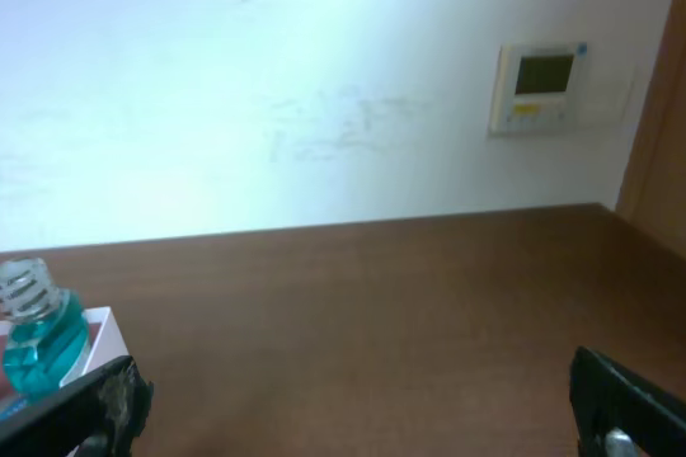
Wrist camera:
L/R offset to the bottle near (45, 357) (cm; count right as positive)	-19.7
the bottle near (45, 357) camera range (cm)	27.2
